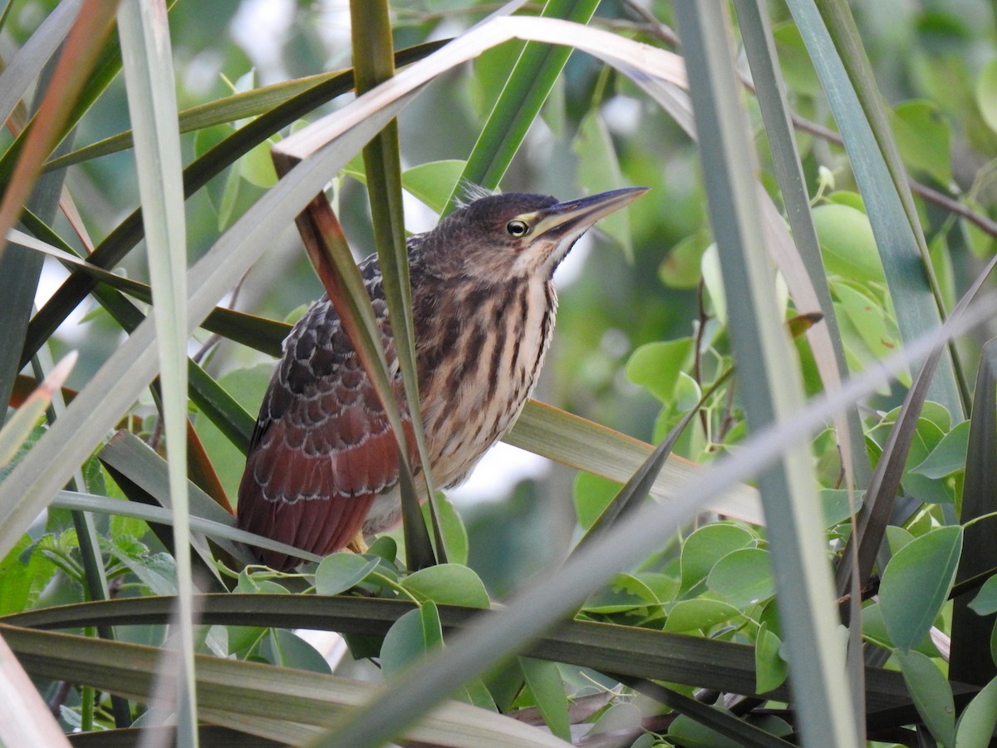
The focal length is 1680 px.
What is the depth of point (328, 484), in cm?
77.1
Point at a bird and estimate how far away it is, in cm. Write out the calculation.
Location: (455, 373)
Edge pixels: (258, 555), (623, 188)
Size in pixels = √((623 − 258)² + (555 − 188)²) = 518 px
True size ≈ 24.0 cm
Depth = focal length × true size / size in pixels = 1680 × 24.0 / 518 = 77.8 cm
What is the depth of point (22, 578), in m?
0.59
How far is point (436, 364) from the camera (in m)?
0.76
